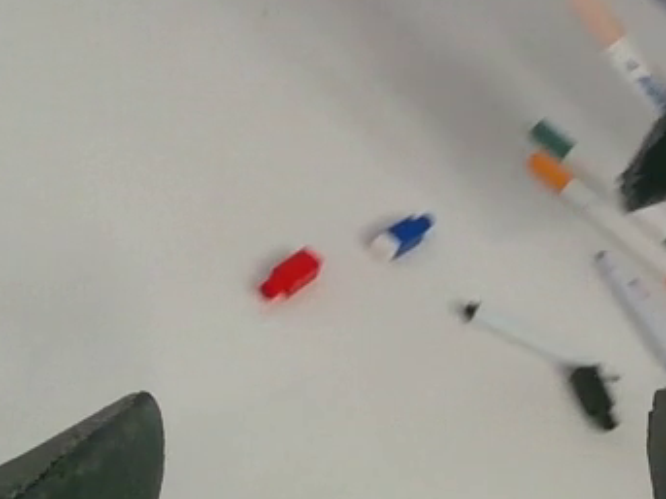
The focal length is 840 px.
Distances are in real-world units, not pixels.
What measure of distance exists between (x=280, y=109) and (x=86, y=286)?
0.181 meters

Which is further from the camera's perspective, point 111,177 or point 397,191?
point 397,191

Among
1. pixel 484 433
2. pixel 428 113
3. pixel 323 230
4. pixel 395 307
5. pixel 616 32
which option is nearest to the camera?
pixel 484 433

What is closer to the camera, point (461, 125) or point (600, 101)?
point (461, 125)

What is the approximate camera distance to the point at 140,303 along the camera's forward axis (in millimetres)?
379

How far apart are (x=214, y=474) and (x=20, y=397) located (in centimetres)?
8.1

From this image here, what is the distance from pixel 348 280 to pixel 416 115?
0.164 metres

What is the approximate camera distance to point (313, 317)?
1.310ft

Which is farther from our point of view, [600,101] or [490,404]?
[600,101]

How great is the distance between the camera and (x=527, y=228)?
48.8 centimetres

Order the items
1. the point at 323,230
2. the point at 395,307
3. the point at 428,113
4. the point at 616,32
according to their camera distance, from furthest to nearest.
1. the point at 616,32
2. the point at 428,113
3. the point at 323,230
4. the point at 395,307

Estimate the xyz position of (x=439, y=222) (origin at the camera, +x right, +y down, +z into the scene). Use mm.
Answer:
(62, -15, 472)

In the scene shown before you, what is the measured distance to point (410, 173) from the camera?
1.628ft

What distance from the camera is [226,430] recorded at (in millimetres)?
344

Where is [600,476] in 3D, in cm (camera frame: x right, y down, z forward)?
(12.5, 10.5, 37.1)

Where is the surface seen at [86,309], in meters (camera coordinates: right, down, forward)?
(-0.105, 0.027, 0.370)

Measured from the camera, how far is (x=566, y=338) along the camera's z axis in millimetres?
430

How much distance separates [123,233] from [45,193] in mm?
42

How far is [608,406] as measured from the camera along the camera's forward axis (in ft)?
1.283

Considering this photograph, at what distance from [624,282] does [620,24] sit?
346mm

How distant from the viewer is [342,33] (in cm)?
58.7

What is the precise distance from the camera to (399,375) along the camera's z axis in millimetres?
385

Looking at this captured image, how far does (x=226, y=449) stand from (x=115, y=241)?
0.397 ft
